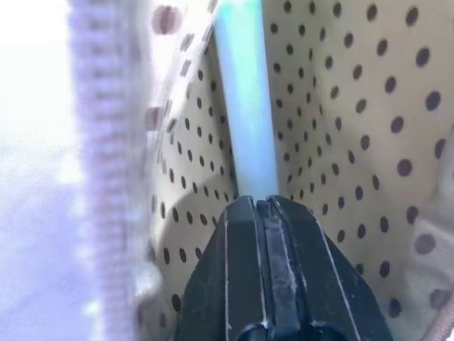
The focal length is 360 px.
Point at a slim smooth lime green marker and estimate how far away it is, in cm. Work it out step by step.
Position in the image: (247, 91)
Opposite edges: (222, 77), (267, 74)
Span in pixels = sqrt((267 - 222)**2 + (77 - 74)**2) = 45 px
True span ~ 1.2 cm
Distance = focal length * true span / span in pixels = 360 * 1.2 / 45 = 9.6 cm
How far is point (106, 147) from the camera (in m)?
0.056
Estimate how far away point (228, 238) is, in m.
0.069
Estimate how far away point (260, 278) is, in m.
0.062
